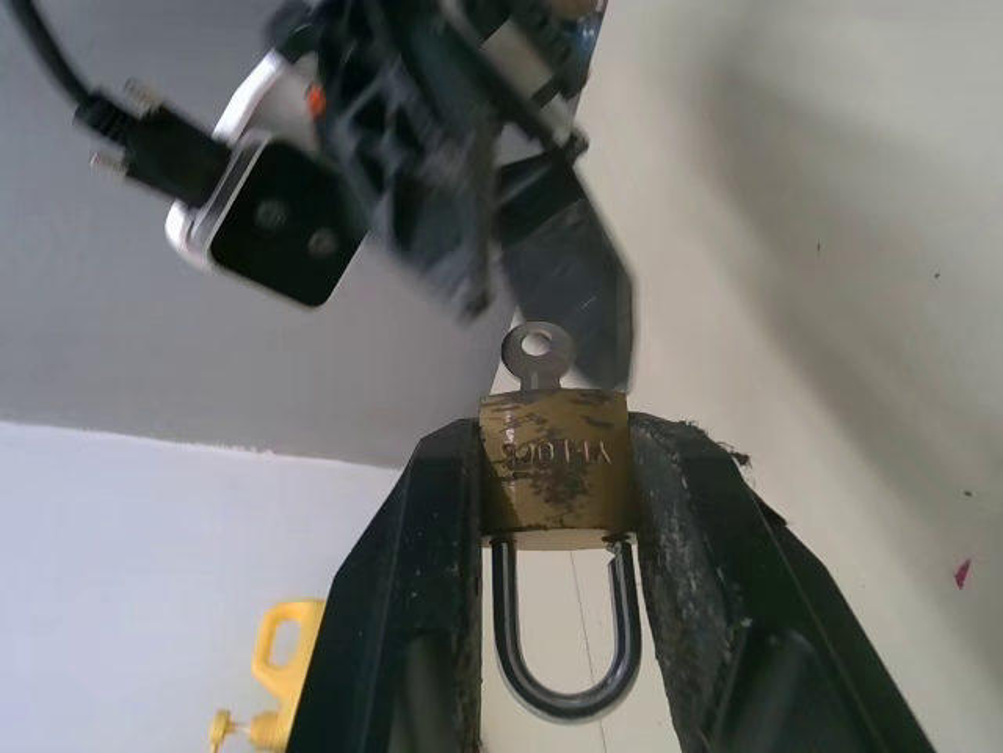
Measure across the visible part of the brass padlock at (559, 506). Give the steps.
Actual span ≈ 6.1 cm
Edges: (557, 326), (563, 720)
Apparent span = sqrt((563 - 557)^2 + (720 - 326)^2) = 394 px
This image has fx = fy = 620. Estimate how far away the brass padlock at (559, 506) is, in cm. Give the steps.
Depth = focal length * actual span / apparent span = 620 * 6.1 / 394 = 9.6 cm
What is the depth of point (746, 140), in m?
0.267
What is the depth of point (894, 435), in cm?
17.3
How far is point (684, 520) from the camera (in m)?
0.070
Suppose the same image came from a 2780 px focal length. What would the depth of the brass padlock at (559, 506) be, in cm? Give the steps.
Depth = focal length * actual span / apparent span = 2780 * 6.1 / 394 = 43.0 cm
